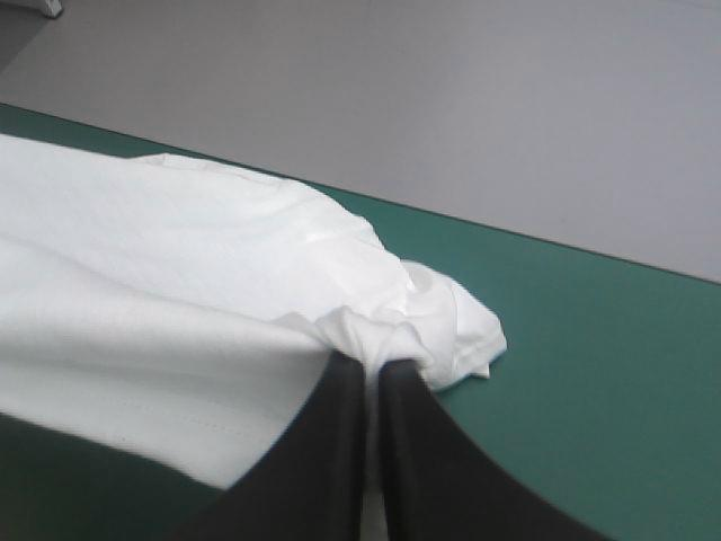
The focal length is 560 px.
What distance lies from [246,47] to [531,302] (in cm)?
45.0

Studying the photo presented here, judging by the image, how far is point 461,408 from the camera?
0.416 m

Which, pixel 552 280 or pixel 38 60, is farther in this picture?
pixel 38 60

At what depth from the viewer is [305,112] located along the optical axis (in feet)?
1.999

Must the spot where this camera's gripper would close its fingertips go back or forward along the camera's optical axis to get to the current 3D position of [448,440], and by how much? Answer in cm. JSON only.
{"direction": "back", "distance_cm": 4.0}

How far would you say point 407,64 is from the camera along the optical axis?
646mm

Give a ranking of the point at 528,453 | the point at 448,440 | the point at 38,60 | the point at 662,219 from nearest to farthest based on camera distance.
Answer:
1. the point at 448,440
2. the point at 528,453
3. the point at 662,219
4. the point at 38,60

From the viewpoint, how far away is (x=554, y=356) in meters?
0.434

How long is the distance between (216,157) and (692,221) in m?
0.461

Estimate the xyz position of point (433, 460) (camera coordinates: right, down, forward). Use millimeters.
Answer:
(10, 30, 77)

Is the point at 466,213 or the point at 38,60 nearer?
the point at 466,213

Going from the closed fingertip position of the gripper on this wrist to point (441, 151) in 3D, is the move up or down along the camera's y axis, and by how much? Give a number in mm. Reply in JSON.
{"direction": "up", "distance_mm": 128}

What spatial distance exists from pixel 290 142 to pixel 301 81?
9.3cm

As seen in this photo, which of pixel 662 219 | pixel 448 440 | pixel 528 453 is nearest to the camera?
pixel 448 440

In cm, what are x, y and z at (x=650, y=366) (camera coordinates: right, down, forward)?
(22.1, 9.3, 42.7)

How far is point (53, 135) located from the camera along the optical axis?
1.959ft

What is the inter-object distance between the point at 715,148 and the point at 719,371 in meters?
0.252

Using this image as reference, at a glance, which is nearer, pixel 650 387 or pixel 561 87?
pixel 650 387

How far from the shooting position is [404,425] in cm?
8.7

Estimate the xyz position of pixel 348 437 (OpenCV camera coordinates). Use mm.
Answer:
(-2, 29, 84)

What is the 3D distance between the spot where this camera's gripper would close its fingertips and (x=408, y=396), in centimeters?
2.8

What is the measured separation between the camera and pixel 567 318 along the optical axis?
45.0cm

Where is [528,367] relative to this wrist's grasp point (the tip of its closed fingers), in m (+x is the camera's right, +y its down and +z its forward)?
(0.129, 0.063, 0.308)

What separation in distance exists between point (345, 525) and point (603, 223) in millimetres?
501

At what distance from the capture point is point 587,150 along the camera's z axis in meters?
0.564

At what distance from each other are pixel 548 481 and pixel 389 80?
0.438 m

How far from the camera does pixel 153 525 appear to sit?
38.3cm
